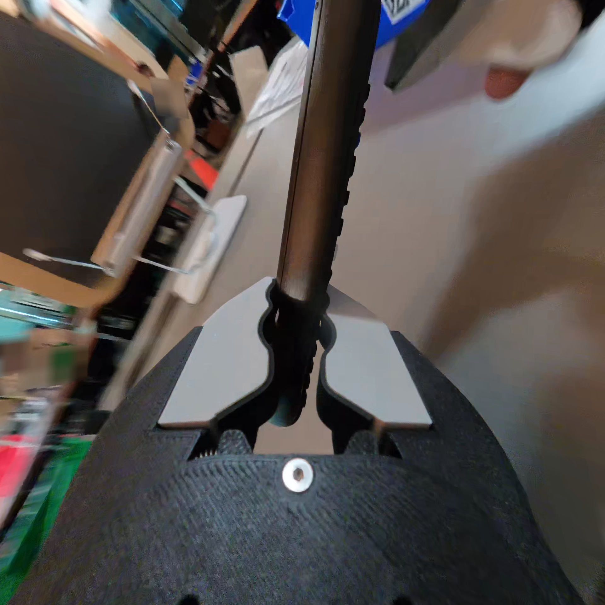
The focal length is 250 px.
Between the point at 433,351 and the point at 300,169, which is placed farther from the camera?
the point at 433,351

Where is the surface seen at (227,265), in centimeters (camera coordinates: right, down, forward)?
(-12.4, -6.1, 42.2)

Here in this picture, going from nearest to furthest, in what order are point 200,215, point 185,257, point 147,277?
point 185,257, point 200,215, point 147,277

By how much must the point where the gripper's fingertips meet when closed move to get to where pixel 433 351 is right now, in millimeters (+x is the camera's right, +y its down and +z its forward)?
(83, 40, 14)

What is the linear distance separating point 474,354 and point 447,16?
0.161 meters

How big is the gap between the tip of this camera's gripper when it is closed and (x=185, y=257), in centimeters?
55.9

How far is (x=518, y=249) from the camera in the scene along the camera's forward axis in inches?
5.72

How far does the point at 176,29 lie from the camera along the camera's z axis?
450.4cm

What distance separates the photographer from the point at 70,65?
1.092ft

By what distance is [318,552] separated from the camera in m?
0.041

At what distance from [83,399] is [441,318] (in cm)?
213.7

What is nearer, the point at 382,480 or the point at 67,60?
the point at 382,480

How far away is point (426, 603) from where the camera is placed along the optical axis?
0.119 feet

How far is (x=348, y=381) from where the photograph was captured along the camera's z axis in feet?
0.241

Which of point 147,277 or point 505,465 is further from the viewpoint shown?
point 147,277

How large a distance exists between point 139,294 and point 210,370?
2.356 meters

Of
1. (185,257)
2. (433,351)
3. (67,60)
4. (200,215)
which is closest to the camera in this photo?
(433,351)

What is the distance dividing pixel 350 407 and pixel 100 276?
1.381 ft

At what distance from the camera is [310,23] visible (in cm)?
32.0

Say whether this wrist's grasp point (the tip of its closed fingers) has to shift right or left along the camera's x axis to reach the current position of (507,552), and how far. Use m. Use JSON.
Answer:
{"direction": "right", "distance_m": 0.034}

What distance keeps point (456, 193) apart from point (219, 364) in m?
0.198

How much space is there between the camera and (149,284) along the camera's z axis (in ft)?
7.193

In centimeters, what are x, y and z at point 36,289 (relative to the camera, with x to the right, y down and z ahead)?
(-36.2, -1.8, 34.6)

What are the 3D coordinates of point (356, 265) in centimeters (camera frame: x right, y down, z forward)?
(4.8, -3.3, 22.6)

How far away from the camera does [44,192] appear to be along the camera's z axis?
33.6cm

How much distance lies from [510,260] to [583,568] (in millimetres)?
135

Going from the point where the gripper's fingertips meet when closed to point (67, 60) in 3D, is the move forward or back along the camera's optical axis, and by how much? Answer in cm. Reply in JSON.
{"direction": "forward", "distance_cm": 18.7}
